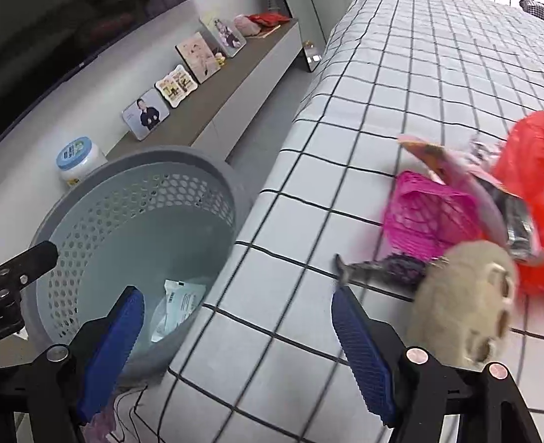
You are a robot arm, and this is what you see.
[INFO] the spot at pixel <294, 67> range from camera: 1882 mm
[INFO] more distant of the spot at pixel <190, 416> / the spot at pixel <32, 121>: The spot at pixel <32, 121>
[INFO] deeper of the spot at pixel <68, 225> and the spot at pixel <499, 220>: The spot at pixel <68, 225>
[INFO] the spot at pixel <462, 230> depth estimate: 174 mm
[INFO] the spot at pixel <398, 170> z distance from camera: 223 mm
